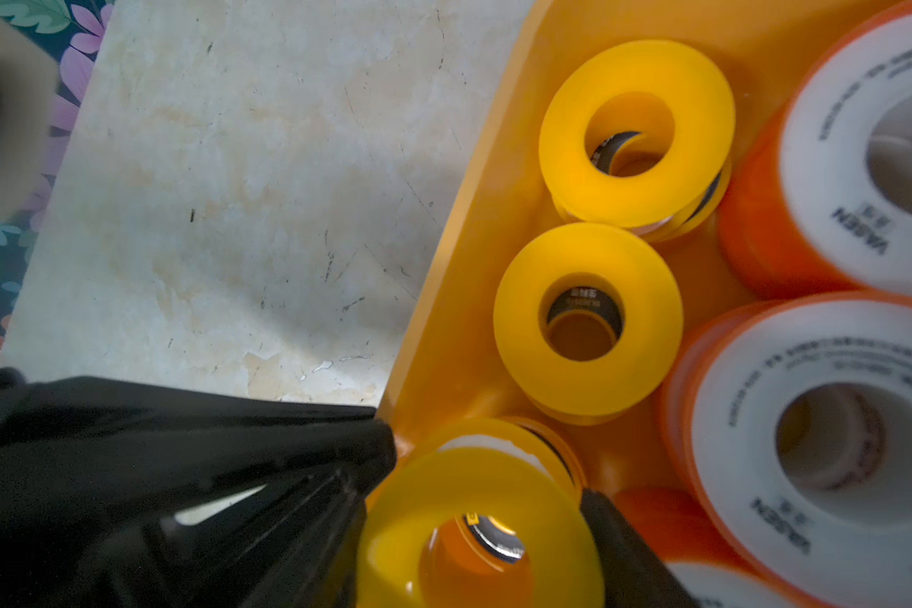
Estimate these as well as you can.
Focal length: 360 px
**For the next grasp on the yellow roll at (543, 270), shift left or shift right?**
Right, as far as I can tell.

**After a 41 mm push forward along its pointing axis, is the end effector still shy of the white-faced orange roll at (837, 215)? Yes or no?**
No.

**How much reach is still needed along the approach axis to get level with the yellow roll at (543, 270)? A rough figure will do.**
Close to 4 cm.

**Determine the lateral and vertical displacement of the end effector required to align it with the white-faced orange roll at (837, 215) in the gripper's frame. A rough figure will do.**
Aligning the claw with the white-faced orange roll at (837, 215) in the gripper's own frame takes 10 cm right and 7 cm up.

